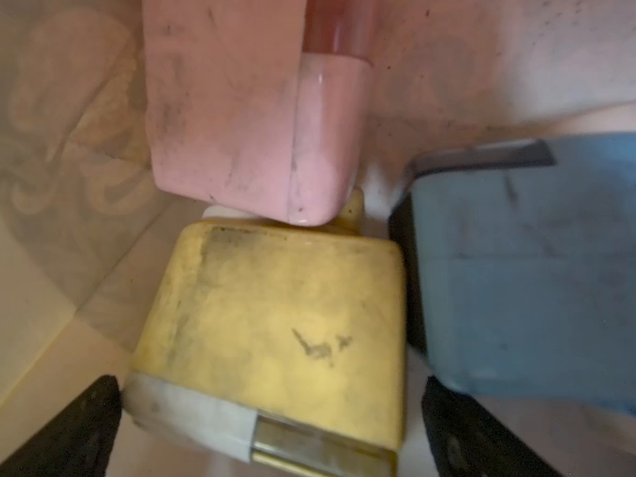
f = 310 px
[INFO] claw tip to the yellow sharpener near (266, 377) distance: 15 millimetres
